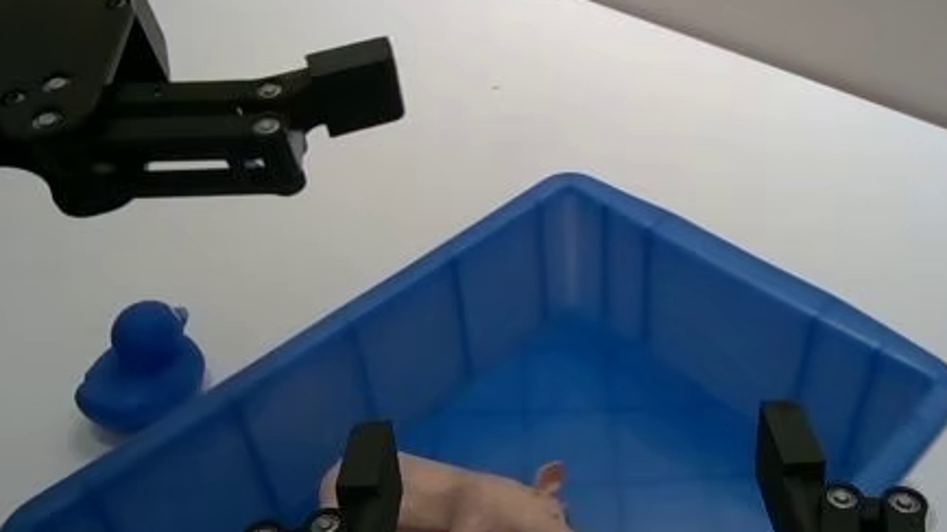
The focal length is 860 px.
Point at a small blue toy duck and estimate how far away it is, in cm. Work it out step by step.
Pixel: (142, 354)
Edge pixels: (114, 435), (182, 308)
Size in the image = sqrt((182 - 114)**2 + (435 - 308)**2) = 144 px
Physical size ~ 5.4 cm
Distance from the camera = focal length * physical size / size in the image = 860 * 5.4 / 144 = 32.2 cm
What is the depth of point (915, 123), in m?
0.51
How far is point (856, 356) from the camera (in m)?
0.29
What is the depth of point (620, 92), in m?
0.55
